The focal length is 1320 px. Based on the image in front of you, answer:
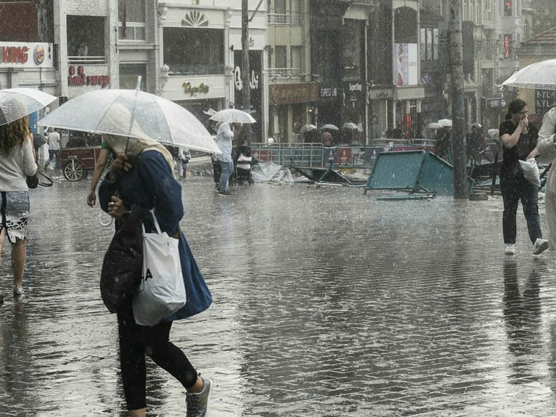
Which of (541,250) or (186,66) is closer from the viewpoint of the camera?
(541,250)

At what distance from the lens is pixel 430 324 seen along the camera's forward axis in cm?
898

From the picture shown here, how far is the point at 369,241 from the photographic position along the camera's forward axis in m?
15.2

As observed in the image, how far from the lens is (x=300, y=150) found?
36.7m

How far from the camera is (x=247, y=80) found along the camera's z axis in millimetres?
44652

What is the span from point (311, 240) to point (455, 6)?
27.6 feet

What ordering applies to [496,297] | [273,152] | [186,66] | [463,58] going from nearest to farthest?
[496,297] < [463,58] < [273,152] < [186,66]

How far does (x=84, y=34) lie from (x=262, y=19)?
11111mm

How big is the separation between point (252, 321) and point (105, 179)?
3.16 m

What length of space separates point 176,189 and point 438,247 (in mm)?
8445

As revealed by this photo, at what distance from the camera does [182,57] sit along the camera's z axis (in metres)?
57.7

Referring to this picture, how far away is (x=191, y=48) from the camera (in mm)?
58281

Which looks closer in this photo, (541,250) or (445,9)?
(541,250)

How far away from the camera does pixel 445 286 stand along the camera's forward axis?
1100cm

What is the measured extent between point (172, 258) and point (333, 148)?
3044 cm

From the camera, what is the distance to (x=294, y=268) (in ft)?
41.5

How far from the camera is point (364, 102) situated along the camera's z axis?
69762mm

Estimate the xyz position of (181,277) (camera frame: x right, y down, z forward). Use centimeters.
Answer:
(-44, 32, 608)

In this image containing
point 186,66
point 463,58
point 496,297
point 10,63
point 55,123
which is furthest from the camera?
point 186,66

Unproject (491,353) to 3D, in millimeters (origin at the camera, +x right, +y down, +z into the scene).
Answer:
(1266, 859, 7791)

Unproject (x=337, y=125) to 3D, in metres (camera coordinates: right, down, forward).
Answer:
(3.05, -4.26, 67.62)

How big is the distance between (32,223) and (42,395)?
12457 mm

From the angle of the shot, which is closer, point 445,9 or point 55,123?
point 55,123
